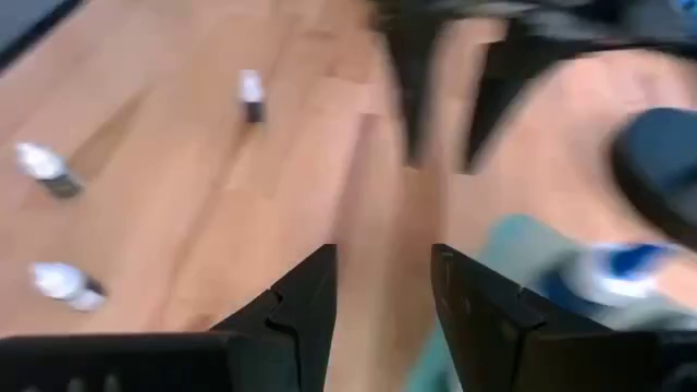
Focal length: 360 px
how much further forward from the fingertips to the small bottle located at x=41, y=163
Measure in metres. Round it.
0.13 metres.
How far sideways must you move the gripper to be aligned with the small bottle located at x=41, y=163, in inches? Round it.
Left by 8 inches.
